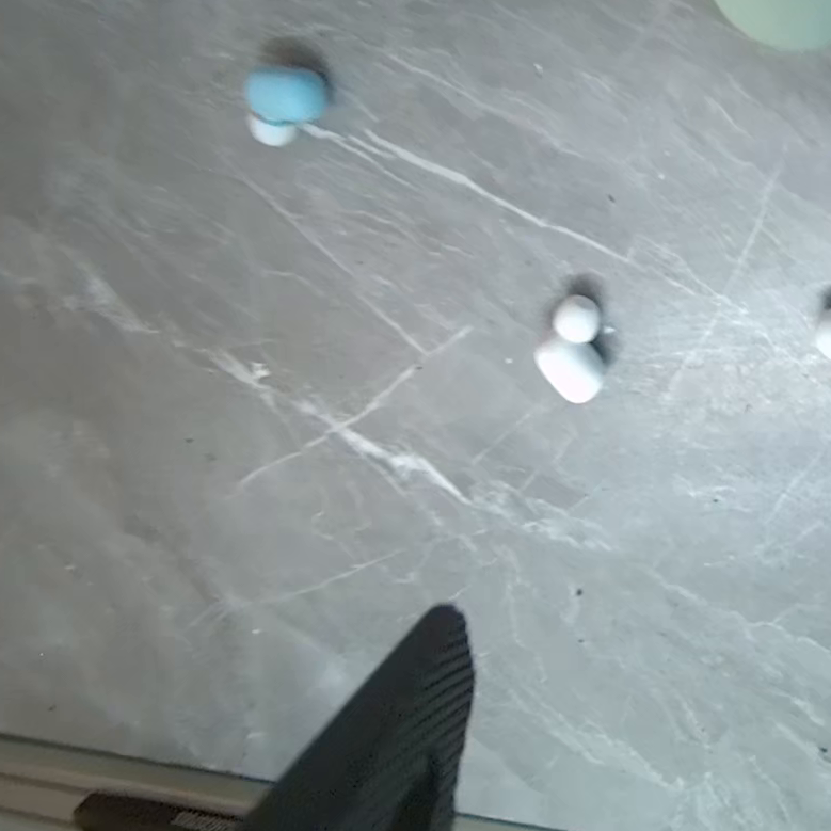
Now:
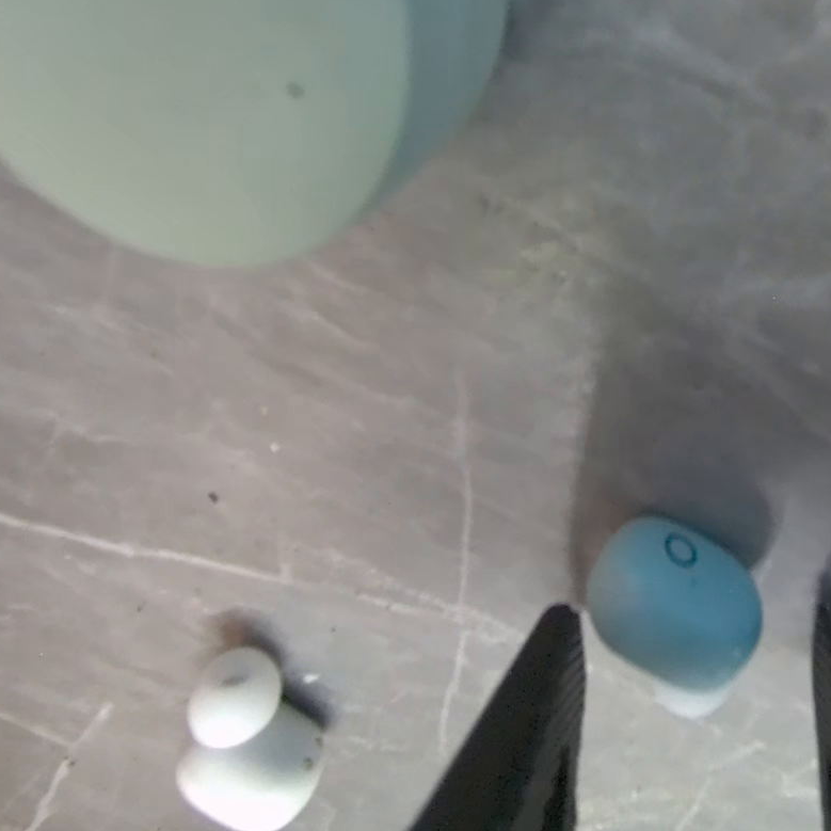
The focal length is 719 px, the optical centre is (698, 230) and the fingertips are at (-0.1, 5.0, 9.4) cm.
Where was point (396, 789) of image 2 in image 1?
[625, 423]
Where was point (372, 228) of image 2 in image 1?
[771, 68]
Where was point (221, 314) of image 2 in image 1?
[670, 95]
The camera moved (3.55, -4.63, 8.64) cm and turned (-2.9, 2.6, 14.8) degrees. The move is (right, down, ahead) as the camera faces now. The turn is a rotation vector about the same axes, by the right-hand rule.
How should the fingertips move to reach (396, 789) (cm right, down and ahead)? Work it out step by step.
Match in image 1: (625, 423)
Lens distortion: small
Without the rotation = (625, 423) rotated by (2.9, -2.6, -14.8) degrees = (640, 402)
Shift in y = 402 - 789 = -387 px
Pixels from centre = 402 - 230 = 172 px
Depth = (focal length × move down - pixels from centre × move ahead) / shift = (719 × (-4.63) - 172 × 8.64) / (-387) = (-3328.97 - 1486.08) / (-387) = -4815.05 / (-387) = 12.4 cm
Right of the camera ≈ -5.3 cm
Down from the camera ≈ 9.0 cm
Offset = (right, down, depth) - fingertips = (-5.3, 9.0, 12.4) - (-0.1, 5.0, 9.4) = (-5.2, 4.0, 3.0) cm
Would closing now pinch that exact spot? no
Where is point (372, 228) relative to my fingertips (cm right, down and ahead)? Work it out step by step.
Match in image 1: (771, 68)
Lens distortion: small
Without the rotation = (771, 68) rotated by (2.9, -2.6, -14.8) degrees = (690, 21)
Shift in x = 690 - 372 = 318 px
Pixels from centre = 690 - 698 = -8 px
Depth = (focal length × move right - pixels from centre × move ahead) / shift = (719 × 3.55 - (-8) × 8.64) / 318 = (2552.45 - (-69.12)) / 318 = 2621.57 / 318 = 8.2 cm
Right of the camera = (x - centre x) × depth / focal length = (372 - 698) × 8.2 / 719 = -3.7 cm
Down from the camera = (y - centre y) × depth / focal length = (228 - 230) × 8.2 / 719 = 0.0 cm
Offset = (right, down, depth) - fingertips = (-3.7, 0.0, 8.2) - (-0.1, 5.0, 9.4) = (-3.6, -5.0, -1.2) cm
Would closing now pinch that exact spot? no
